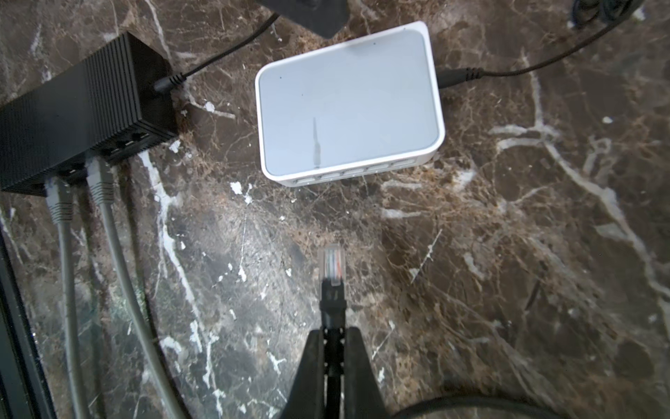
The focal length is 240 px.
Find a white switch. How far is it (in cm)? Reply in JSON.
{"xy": [348, 105], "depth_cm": 13.2}
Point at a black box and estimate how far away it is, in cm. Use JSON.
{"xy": [83, 108], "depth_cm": 16.7}
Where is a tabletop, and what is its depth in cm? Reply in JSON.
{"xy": [508, 254], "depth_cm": 12.9}
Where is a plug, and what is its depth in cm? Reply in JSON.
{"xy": [332, 266], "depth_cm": 9.9}
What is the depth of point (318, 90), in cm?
13.7
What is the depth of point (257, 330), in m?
0.155
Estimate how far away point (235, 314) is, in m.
0.159
